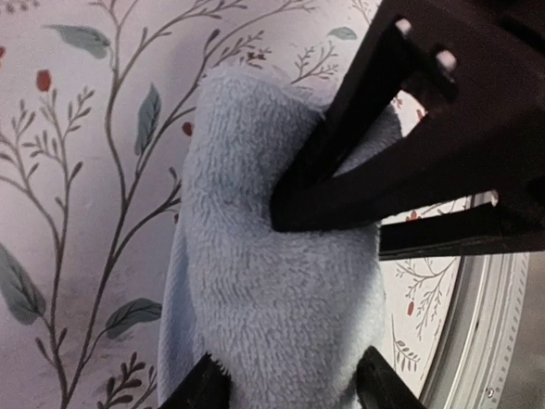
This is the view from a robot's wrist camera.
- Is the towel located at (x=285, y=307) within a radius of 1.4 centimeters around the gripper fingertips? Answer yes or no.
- No
